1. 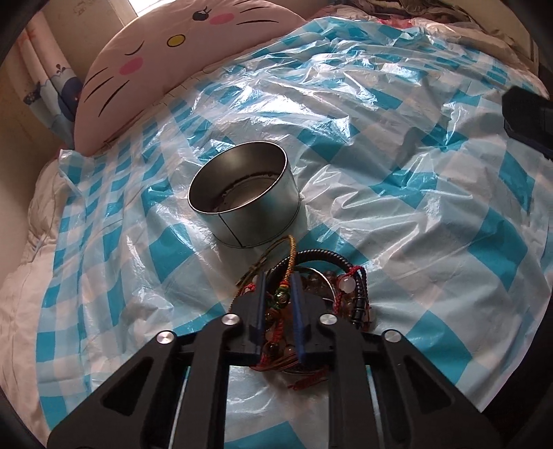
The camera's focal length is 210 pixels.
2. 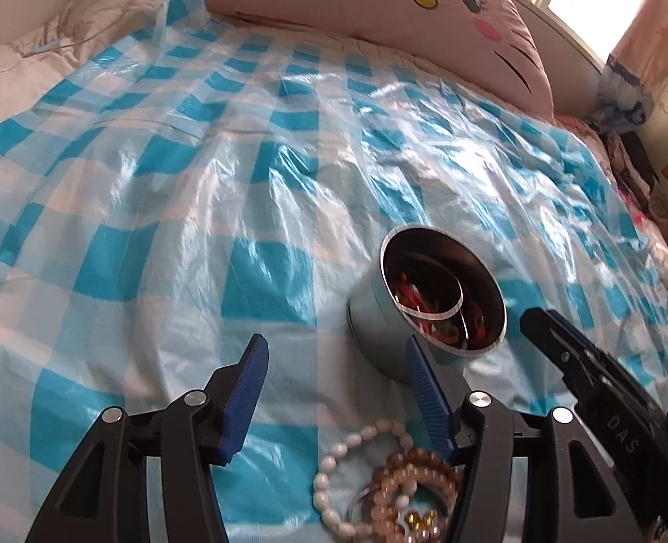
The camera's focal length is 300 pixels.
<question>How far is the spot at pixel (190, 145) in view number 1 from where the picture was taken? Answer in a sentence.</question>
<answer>It's roughly 33.5 centimeters from the lens.</answer>
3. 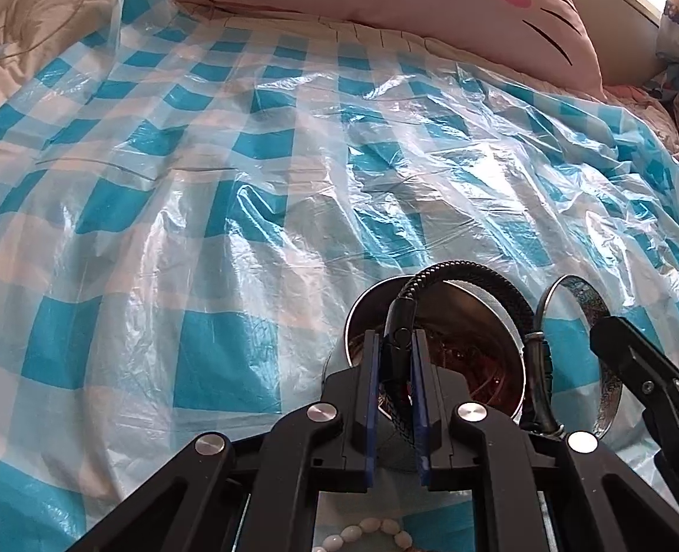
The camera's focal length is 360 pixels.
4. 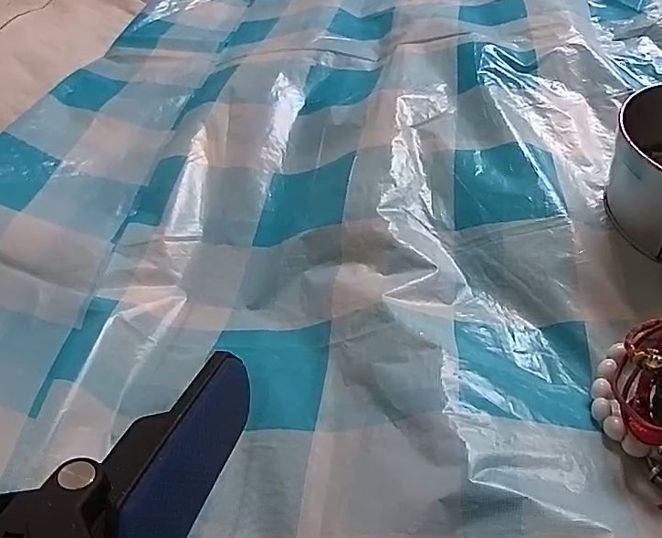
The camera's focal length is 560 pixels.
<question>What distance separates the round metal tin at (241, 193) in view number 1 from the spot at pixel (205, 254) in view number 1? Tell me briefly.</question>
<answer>Roughly 7.9 centimeters in a straight line.</answer>
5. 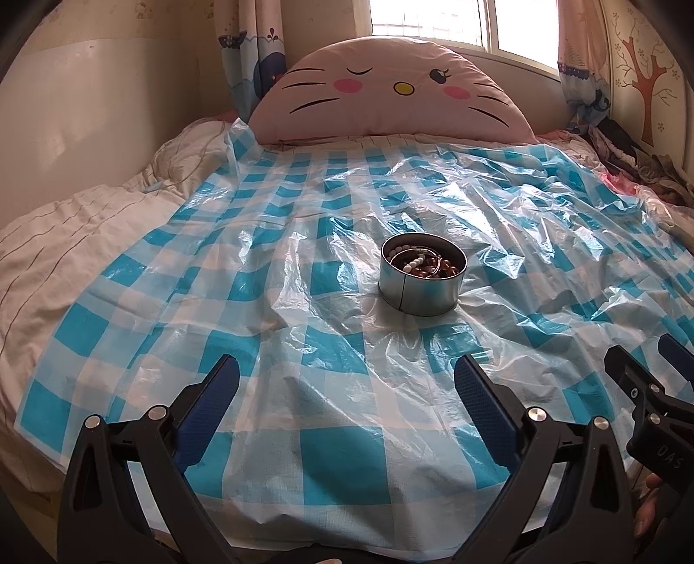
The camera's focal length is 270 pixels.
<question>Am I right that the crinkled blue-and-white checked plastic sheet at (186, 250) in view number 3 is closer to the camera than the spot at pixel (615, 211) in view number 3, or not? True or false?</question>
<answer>true</answer>
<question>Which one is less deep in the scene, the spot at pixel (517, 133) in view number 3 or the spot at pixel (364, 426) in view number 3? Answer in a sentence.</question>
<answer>Pretty sure it's the spot at pixel (364, 426) in view number 3.</answer>
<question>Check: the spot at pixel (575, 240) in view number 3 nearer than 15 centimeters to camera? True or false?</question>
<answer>false</answer>
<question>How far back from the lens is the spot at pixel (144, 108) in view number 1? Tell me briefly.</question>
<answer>63.3 centimeters or so.</answer>
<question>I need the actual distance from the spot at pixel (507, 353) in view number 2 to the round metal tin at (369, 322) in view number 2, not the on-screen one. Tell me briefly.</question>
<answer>Somewhere around 13.4 centimeters.</answer>
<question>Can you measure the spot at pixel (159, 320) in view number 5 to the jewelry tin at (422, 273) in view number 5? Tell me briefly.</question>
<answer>Around 29.8 centimeters.</answer>
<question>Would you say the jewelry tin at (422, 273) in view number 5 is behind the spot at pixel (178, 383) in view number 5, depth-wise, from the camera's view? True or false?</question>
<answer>true</answer>
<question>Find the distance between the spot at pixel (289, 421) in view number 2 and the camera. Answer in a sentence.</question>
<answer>I'd say 13.9 centimeters.</answer>
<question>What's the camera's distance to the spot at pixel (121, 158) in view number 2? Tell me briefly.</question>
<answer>Close to 19.2 centimeters.</answer>
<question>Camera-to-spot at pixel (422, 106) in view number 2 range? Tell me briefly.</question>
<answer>Around 45.2 centimeters.</answer>
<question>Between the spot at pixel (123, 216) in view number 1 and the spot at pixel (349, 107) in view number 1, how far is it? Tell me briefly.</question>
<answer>Just about 36.3 centimeters.</answer>
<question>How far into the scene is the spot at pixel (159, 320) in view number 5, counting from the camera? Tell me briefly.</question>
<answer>Depth: 24.6 centimeters.</answer>
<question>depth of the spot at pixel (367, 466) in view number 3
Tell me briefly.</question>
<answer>Approximately 6.8 centimeters.</answer>
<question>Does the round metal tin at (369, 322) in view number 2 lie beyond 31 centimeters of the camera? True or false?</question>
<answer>false</answer>
